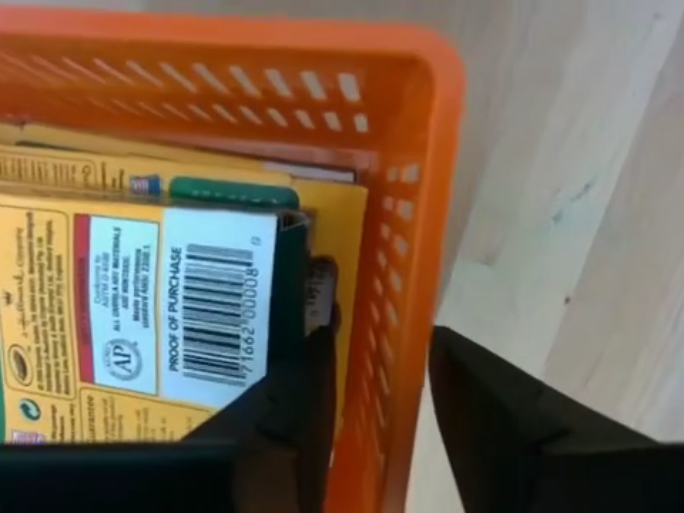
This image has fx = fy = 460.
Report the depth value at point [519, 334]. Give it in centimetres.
27.8 cm

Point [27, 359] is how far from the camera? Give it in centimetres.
11.5 cm

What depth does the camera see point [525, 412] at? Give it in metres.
0.066 m

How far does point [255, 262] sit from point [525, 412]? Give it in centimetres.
6.3 cm

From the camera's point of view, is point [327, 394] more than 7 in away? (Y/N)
N

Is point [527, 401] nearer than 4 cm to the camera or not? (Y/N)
N

